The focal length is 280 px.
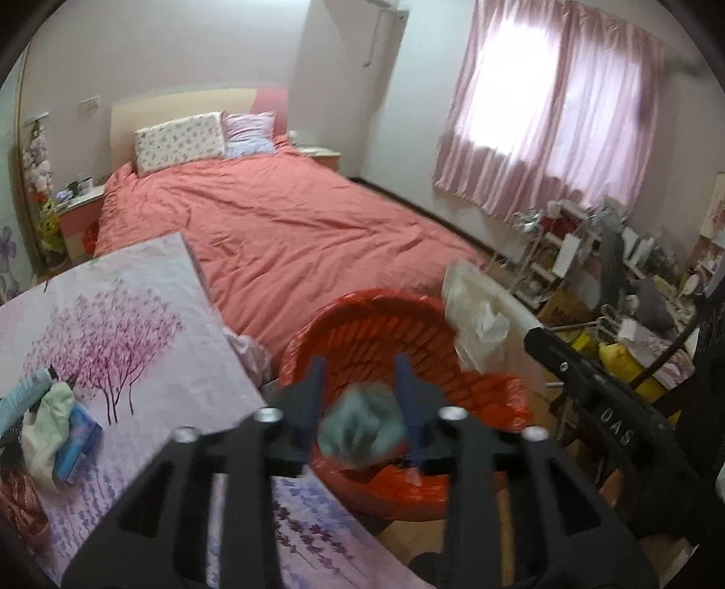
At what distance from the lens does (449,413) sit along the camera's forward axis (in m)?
0.079

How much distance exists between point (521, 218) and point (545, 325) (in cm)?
76.3

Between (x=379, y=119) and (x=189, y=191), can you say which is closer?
(x=189, y=191)

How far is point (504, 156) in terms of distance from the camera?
1.827 meters

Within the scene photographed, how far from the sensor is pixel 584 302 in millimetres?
1380

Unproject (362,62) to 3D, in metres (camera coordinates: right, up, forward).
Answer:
(0.017, 2.376, 2.106)

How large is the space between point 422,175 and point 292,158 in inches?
53.20

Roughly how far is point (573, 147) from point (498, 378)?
83.05 inches

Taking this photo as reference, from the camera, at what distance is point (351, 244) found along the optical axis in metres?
0.964

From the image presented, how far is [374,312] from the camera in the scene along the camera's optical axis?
0.367 meters

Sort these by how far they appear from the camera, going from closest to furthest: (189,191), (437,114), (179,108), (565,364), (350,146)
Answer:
(565,364) → (189,191) → (179,108) → (437,114) → (350,146)

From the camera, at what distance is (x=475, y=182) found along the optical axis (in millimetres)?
2122

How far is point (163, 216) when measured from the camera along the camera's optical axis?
2.992 feet

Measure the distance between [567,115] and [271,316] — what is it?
230.5cm

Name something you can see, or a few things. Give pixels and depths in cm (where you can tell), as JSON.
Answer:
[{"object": "floral lavender cloth", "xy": [136, 325], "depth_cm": 23.1}, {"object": "red plastic bag", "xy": [385, 335], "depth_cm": 39.7}, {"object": "blue packet", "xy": [79, 442]}, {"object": "blurred grey-green crumpled wad", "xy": [363, 422]}, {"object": "white paper", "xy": [476, 312]}, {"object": "pink cover", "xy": [281, 226], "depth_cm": 100.2}]

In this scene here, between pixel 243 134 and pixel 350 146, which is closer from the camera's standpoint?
pixel 243 134

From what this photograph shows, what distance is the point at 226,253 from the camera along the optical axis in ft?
2.589

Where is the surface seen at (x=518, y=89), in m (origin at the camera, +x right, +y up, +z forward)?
(1.245, 1.621, 1.481)
